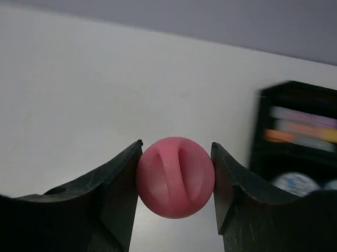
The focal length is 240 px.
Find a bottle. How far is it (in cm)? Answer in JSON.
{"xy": [175, 181], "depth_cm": 11.2}
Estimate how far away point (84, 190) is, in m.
0.075
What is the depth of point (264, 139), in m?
0.389
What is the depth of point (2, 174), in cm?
39.7
